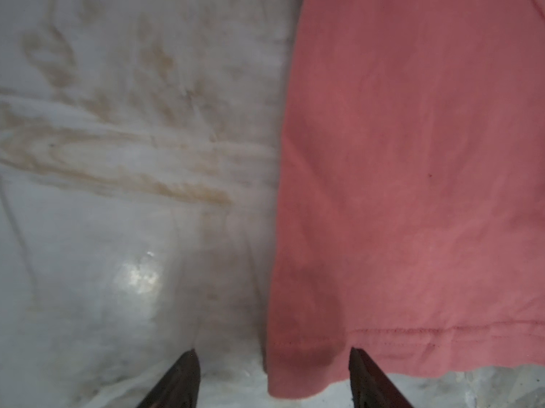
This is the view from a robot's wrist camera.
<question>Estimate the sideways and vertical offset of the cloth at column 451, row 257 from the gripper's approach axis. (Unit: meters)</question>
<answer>0.082 to the right, then 0.026 up</answer>
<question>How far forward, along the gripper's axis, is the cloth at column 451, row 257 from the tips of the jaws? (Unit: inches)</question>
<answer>1.3</answer>
